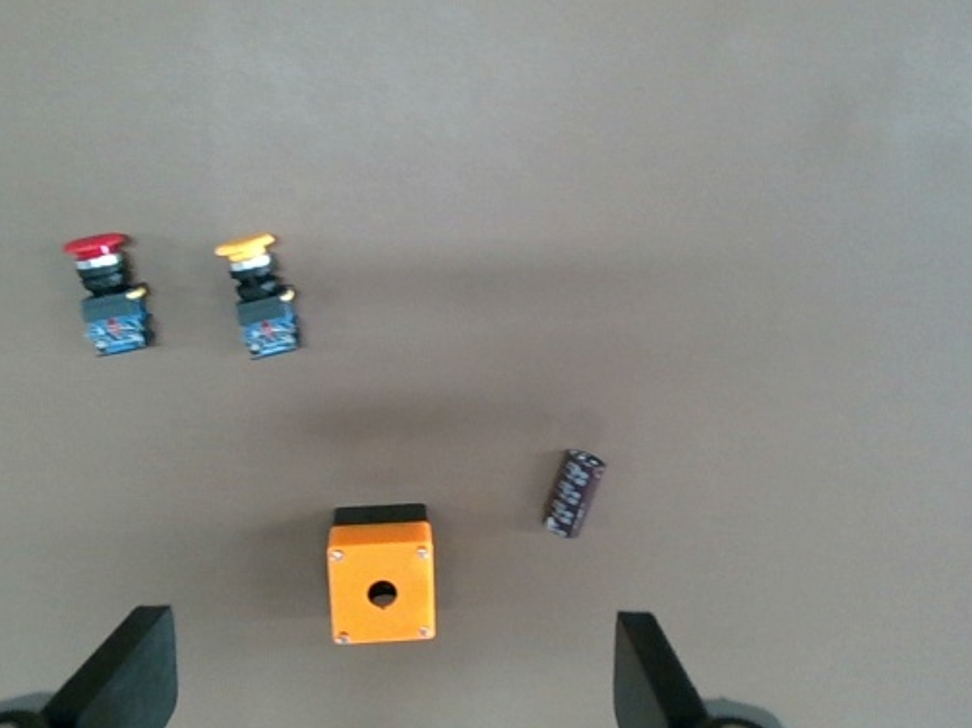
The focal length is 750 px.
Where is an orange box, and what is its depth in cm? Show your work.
Location: (380, 546)
Edges: (377, 508), (385, 641)
Span in the image = sqrt((385 - 377)^2 + (641 - 508)^2) = 133 px
Real span ≈ 9.6 cm
Depth = focal length * real span / span in the image = 750 * 9.6 / 133 = 54.1 cm
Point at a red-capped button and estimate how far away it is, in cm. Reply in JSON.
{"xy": [91, 246], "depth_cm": 48.3}
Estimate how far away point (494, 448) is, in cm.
57.1
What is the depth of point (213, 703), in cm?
61.0
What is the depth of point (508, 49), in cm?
49.6
